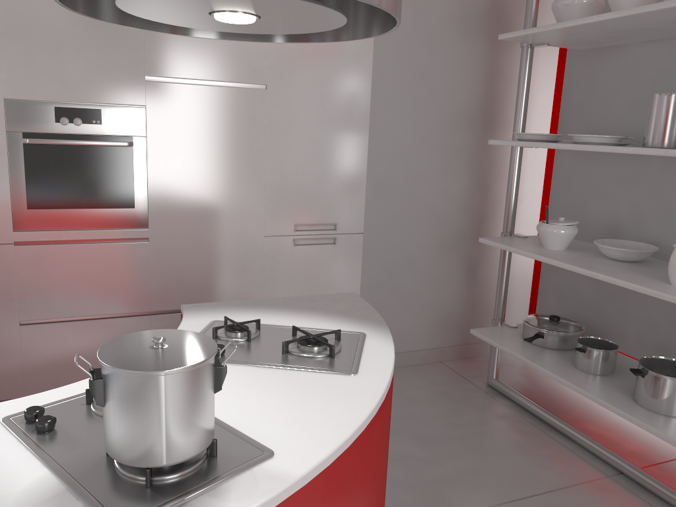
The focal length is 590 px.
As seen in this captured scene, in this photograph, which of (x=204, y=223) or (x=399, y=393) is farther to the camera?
(x=399, y=393)

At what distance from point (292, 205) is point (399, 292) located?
0.89m

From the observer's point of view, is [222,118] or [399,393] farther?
[399,393]

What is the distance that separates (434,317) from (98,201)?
2.11 meters

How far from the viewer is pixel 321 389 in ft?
4.28

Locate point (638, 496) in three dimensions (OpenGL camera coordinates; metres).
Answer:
(1.26, -1.02, -2.45)

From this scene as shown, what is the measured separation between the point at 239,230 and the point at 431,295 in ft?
4.31

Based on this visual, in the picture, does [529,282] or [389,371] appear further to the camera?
[529,282]

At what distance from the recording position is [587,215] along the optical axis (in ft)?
10.4

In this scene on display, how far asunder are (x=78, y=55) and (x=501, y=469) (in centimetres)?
267

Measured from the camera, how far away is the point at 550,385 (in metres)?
3.53

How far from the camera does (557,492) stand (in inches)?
96.8

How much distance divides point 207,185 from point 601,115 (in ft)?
6.81

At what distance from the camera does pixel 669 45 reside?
2679 millimetres

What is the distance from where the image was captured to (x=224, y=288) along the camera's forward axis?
316 cm

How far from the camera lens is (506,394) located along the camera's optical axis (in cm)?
331

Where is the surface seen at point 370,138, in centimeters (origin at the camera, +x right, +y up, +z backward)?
(18, 65, -332)

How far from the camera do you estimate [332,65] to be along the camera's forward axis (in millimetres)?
3139

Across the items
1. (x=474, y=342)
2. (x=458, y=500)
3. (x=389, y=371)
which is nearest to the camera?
(x=389, y=371)

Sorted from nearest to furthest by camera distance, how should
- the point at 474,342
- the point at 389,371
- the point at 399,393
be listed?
the point at 389,371 < the point at 399,393 < the point at 474,342

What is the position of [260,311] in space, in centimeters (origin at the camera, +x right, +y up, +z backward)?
(-24, -18, -183)

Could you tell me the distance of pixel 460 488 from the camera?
2451 mm

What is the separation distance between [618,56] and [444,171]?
1.10 meters
